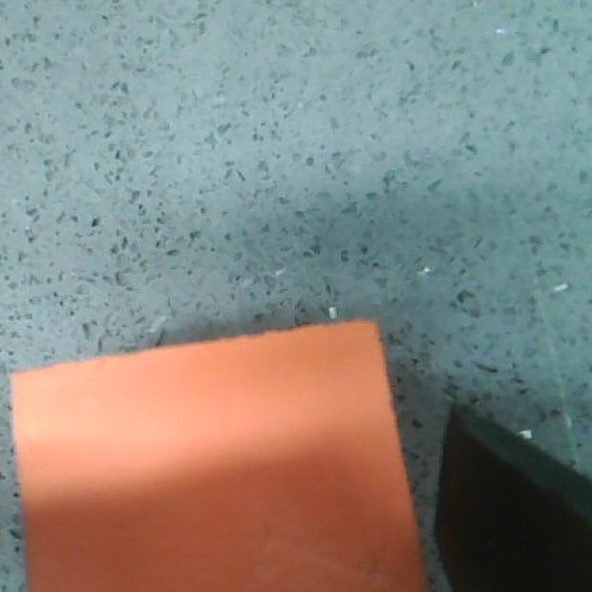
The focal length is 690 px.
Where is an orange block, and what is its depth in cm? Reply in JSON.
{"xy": [216, 498], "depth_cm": 10.3}
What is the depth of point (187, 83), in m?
0.19
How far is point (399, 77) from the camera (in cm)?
18.8
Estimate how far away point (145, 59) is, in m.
0.19
